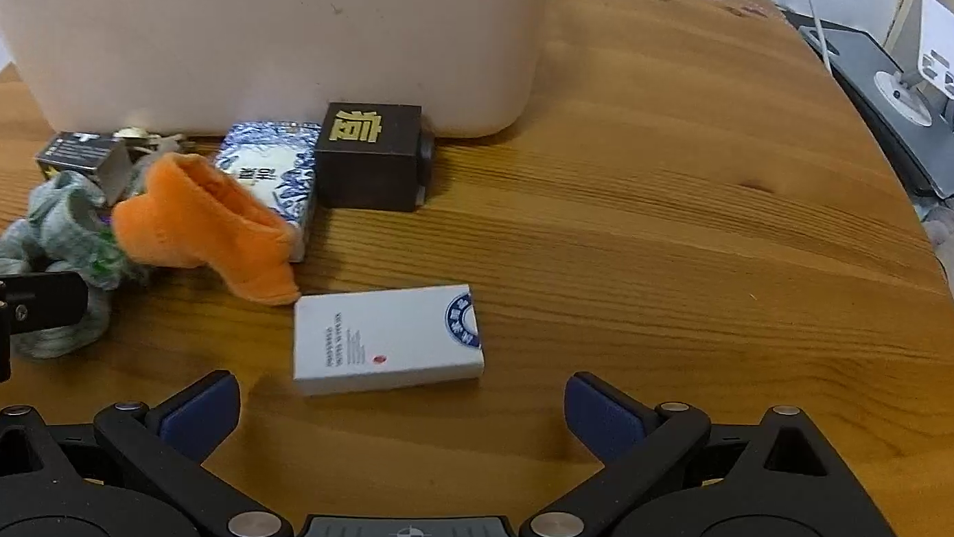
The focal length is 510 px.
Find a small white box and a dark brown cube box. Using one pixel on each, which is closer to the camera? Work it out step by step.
Small white box: pixel (376, 338), depth ≈ 15.9 cm
Dark brown cube box: pixel (372, 154), depth ≈ 18.9 cm
Compare the depths: 15.9 < 18.9
Closer to the camera: small white box
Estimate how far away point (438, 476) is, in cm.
14.7
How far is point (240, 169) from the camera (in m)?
0.20
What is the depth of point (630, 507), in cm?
6.1
